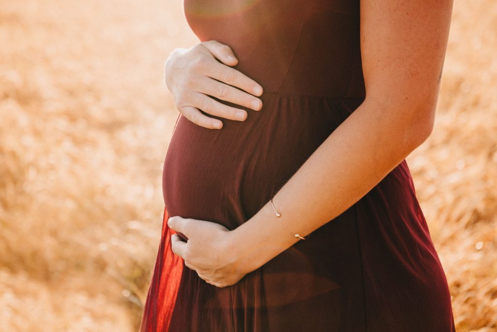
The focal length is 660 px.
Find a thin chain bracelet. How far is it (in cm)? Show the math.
Location: (280, 215)
Endpoints: (271, 199), (305, 239)
Apparent size = √((305 - 271)² + (239 - 199)²) = 52 px
Real size ≈ 6.0 cm
Distance from the camera = focal length · real size / apparent size = 660 · 6.0 / 52 = 76.2 cm
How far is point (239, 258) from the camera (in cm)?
77.9
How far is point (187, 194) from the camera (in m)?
0.871
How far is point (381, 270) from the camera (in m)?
0.788
